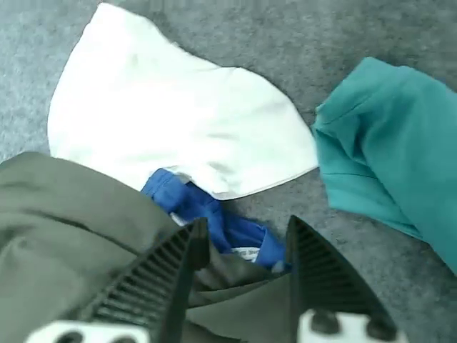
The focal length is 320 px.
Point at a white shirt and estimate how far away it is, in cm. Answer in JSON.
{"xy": [179, 121], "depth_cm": 25.1}
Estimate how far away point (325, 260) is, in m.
0.100
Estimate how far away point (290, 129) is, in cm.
25.1
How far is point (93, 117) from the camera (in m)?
0.257
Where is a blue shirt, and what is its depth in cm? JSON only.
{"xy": [215, 218], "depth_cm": 23.7}
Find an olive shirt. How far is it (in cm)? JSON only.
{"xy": [72, 236], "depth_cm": 19.6}
